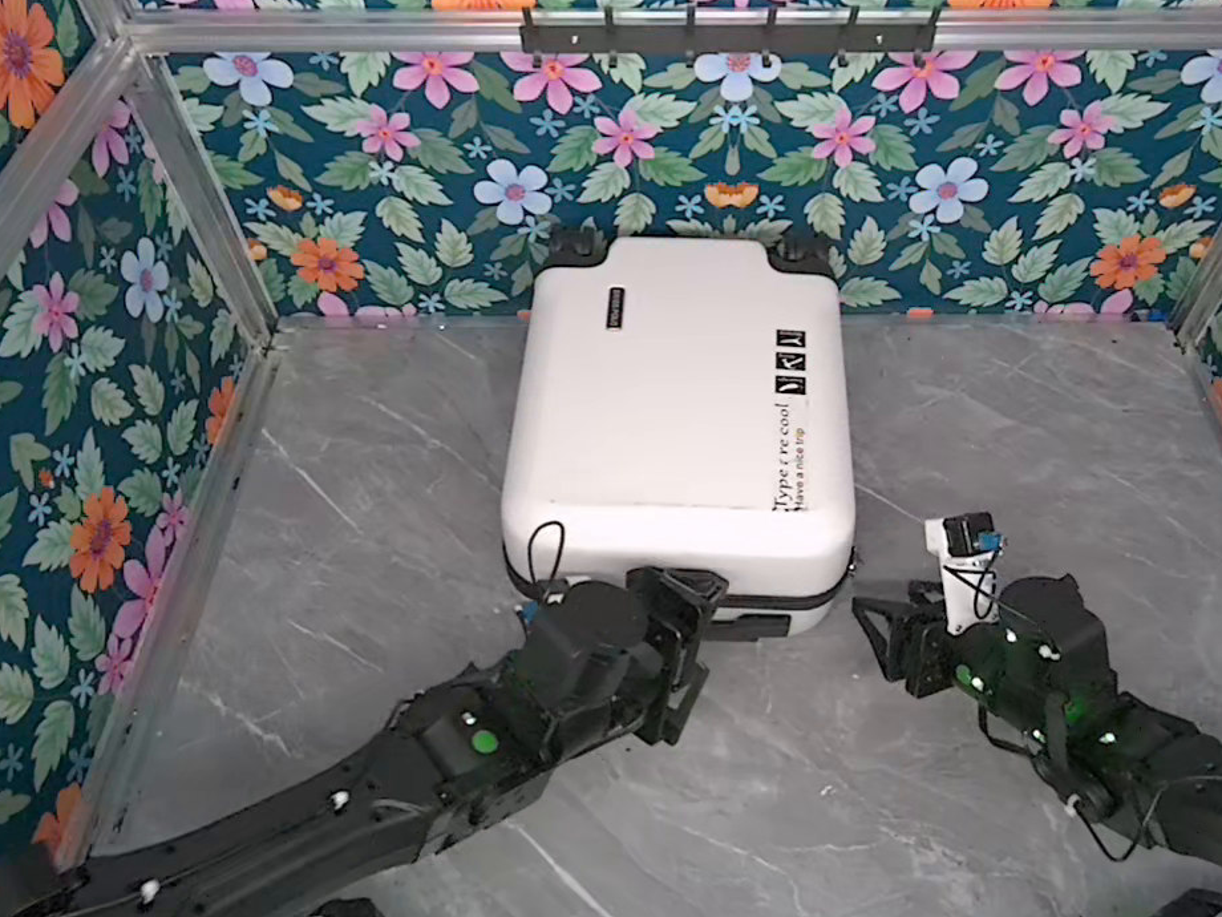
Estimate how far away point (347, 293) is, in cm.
123.5
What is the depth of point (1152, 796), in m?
0.596
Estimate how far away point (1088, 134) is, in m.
1.058
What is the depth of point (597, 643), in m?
0.585
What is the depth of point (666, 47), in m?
0.934
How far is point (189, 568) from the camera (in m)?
1.053
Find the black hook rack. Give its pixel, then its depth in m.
(607, 37), 0.933 m
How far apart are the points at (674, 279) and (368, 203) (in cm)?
40.2
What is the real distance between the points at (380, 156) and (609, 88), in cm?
26.7
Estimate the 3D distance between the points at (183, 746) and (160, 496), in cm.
29.3
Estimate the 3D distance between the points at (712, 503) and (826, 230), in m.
0.481
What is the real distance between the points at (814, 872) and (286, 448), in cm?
71.4
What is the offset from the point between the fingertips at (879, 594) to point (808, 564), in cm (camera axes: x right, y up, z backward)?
-6.9, 3.3, 4.0
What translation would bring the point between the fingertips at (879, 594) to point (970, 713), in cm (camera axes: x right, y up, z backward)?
9.4, -11.9, -4.5
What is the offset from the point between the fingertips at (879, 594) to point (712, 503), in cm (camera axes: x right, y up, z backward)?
-15.0, 8.7, 5.6
